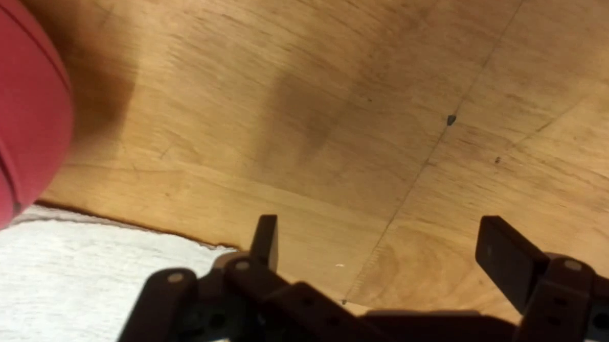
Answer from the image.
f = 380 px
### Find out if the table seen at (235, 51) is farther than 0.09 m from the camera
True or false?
True

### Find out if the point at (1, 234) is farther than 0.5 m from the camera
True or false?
False

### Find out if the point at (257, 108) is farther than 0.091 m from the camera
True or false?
True

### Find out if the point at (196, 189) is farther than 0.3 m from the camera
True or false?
False

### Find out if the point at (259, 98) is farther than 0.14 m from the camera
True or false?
True

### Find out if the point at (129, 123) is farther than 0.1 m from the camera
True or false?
True

